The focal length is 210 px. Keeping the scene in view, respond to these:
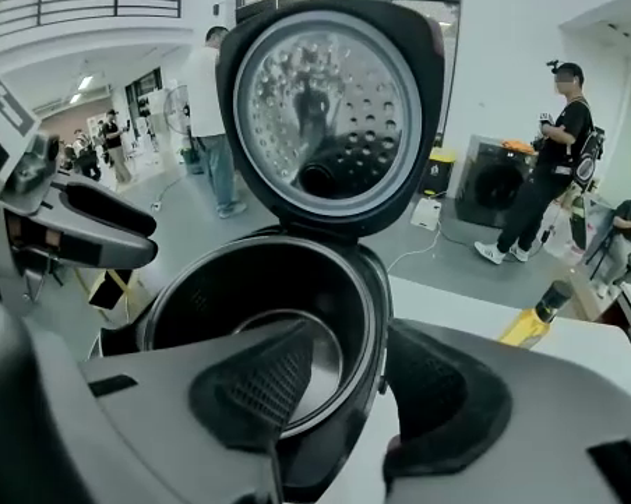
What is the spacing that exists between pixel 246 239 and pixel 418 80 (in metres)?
0.265

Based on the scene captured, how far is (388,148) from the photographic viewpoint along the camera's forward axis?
19.0cm

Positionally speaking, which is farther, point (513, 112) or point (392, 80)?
point (513, 112)

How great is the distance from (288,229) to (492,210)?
7.425 ft

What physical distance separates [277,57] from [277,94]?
41 mm

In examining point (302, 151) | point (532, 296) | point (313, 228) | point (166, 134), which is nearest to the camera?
point (302, 151)

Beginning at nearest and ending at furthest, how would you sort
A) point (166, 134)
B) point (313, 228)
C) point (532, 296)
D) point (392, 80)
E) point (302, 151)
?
1. point (392, 80)
2. point (302, 151)
3. point (313, 228)
4. point (532, 296)
5. point (166, 134)

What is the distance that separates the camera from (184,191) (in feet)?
9.051

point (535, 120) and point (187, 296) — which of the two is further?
point (535, 120)

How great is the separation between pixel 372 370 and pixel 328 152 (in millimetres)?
228

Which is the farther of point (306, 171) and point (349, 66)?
point (306, 171)

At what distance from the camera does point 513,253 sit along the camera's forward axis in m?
1.434

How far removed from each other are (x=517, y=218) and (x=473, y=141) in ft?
3.116

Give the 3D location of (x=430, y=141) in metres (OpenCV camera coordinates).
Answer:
(0.104, -0.099, 0.157)

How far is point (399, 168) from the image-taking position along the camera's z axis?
0.637 ft

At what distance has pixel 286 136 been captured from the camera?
0.235 m

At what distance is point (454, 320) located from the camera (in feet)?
1.244

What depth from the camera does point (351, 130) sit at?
0.195 m

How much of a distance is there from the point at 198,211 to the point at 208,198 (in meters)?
0.301

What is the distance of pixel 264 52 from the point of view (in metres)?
0.164

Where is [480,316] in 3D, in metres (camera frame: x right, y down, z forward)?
(0.347, 0.154, 0.371)

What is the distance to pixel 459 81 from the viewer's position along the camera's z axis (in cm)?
156.8

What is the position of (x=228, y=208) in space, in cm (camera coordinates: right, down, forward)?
(-94.6, -44.1, 220.3)
